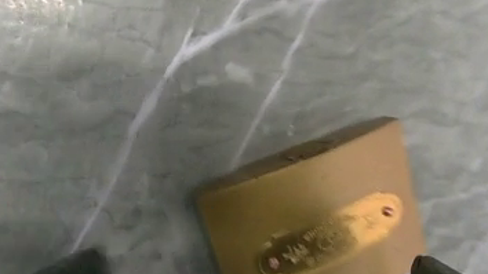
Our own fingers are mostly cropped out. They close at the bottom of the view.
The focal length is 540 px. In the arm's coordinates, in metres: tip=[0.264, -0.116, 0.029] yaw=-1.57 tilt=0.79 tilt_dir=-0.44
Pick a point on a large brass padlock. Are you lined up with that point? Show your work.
Large brass padlock: at (312, 230)
Spot straight below the gripper: (247, 260)
Offset right in the image: about 0.020 m
Offset up in the image: about 0.008 m
Image right, in the arm's axes = (cos(yaw), sin(yaw)) = (cos(-1.57), sin(-1.57)) = (0.001, -1.000)
Image up, in the arm's axes = (-sin(yaw), cos(yaw)) = (1.000, 0.001)
Move = offset right * image right + offset up * image up = 0.020 * (0.001, -1.000) + 0.008 * (1.000, 0.001) = (0.008, -0.020) m
Target = tip + move = (0.264, -0.116) + (0.008, -0.020) = (0.272, -0.136) m
Distance to move = sqrt(0.008^2 + (-0.020)^2) = 0.022 m
Lined up (within 0.02 m)? 0.022 >= 0.02, so no
